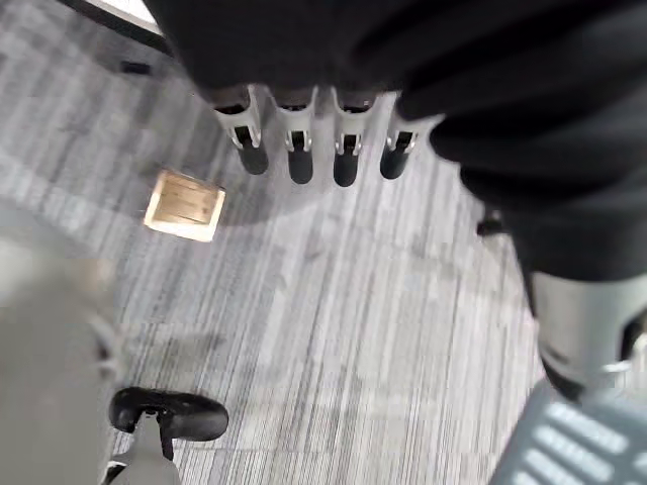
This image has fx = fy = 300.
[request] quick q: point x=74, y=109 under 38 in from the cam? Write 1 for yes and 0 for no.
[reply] 1
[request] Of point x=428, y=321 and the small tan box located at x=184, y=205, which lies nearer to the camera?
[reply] the small tan box located at x=184, y=205
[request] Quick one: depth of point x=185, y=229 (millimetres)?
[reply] 582 mm
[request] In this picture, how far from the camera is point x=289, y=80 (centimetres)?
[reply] 7.8 cm
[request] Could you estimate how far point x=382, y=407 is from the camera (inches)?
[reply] 28.1 in
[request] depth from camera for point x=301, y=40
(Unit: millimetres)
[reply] 64 mm
